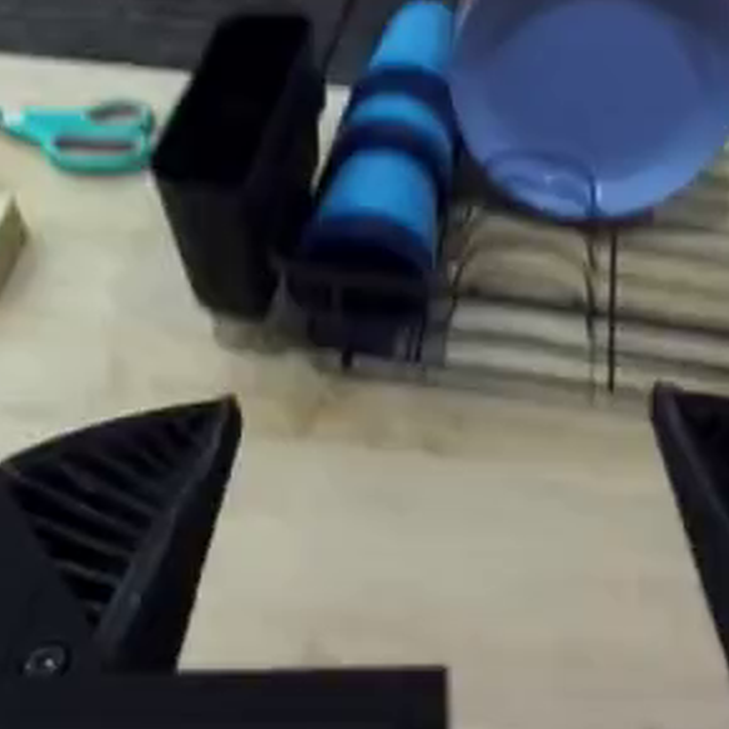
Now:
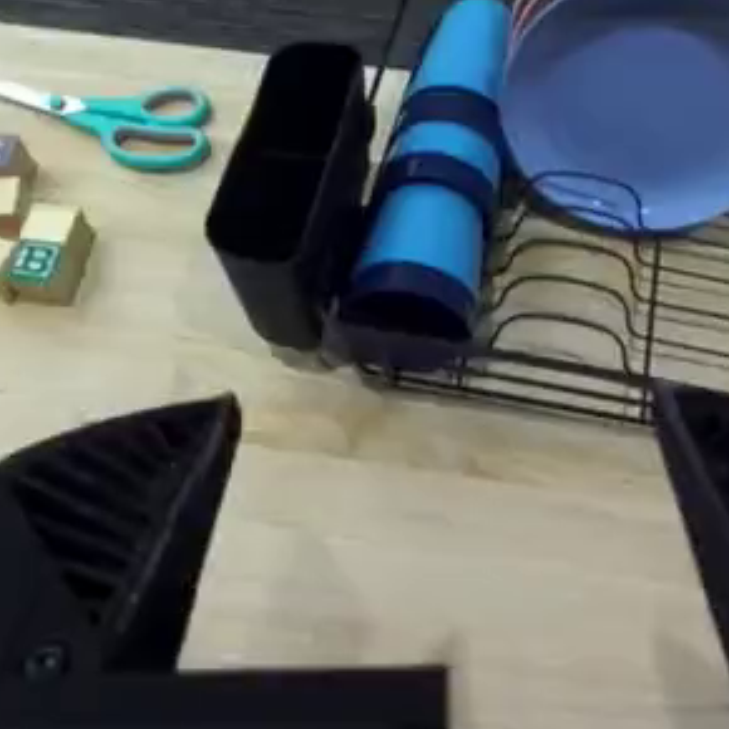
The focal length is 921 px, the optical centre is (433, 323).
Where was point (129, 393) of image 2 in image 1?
[59, 381]
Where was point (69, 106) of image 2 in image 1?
[7, 116]
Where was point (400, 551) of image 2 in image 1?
[359, 531]
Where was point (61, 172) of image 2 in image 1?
out of view
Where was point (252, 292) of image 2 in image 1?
[197, 239]
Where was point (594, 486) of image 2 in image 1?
[565, 459]
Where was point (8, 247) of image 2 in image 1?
out of view
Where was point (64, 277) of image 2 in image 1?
out of view
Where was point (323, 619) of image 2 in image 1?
[273, 605]
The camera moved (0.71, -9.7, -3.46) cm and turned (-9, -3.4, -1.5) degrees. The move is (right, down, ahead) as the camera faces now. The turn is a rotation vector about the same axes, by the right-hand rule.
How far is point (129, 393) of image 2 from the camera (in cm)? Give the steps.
In image 1: (59, 381)
Lens distortion: small
With the camera's turn undone = (59, 381) rotated by (9, 3.4, 1.5) degrees = (121, 227)
Parallax in y = 227 - 393 = -166 px
Pixels from centre = 227 - 323 = -96 px
Depth = (focal length × move down - pixels from centre × move ahead) / parallax = (921 × (-9.7) - (-96) × (-3.46)) / (-166) = (-8933.7 - 332.16) / (-166) = -9265.86 / (-166) = 55.8 cm
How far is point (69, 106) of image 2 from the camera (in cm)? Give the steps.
In image 1: (7, 116)
Lens distortion: small
With the camera's turn undone = (7, 116) rotated by (9, 3.4, 1.5) degrees = (60, -46)
Parallax in y = -46 - 106 = -152 px
Pixels from centre = -46 - 323 = -369 px
Depth = (focal length × move down - pixels from centre × move ahead) / parallax = (921 × (-9.7) - (-369) × (-3.46)) / (-152) = (-8933.7 - 1276.74) / (-152) = -10210.44 / (-152) = 67.2 cm
